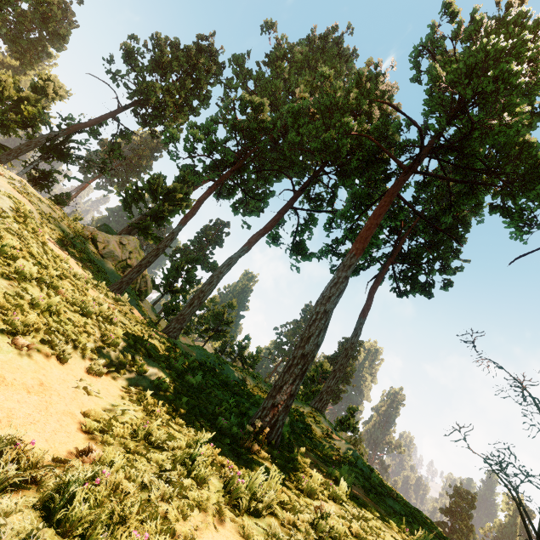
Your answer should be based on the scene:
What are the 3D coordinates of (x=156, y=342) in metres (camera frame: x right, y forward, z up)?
(-4.76, 11.46, -3.05)

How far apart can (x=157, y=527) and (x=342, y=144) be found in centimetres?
1869

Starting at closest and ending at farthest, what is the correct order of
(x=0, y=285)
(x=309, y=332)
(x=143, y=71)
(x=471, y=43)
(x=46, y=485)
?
(x=46, y=485) → (x=0, y=285) → (x=309, y=332) → (x=471, y=43) → (x=143, y=71)

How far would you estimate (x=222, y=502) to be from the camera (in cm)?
419

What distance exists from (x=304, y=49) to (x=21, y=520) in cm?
5555

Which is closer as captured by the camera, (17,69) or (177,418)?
(177,418)

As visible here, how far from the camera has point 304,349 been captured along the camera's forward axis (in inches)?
355

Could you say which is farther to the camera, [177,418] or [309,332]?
[309,332]

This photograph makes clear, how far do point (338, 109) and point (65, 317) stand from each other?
2292 centimetres

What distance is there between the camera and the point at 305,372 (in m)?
8.84

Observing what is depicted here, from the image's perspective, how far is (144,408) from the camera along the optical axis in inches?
252

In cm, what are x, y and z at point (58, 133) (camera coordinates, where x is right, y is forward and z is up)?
(-2032, 2617, 1312)

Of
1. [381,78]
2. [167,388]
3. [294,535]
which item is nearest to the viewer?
[294,535]

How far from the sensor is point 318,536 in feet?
14.3

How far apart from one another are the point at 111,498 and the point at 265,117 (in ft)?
67.1

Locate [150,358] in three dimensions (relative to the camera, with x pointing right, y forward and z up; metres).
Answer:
(-3.93, 8.98, -2.92)

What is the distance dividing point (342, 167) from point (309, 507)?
2011cm

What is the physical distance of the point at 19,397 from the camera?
4205 millimetres

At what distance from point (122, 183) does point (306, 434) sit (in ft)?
227

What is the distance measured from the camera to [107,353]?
786cm

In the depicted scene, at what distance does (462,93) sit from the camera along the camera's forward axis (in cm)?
1332

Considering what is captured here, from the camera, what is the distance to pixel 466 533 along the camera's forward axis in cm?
4794
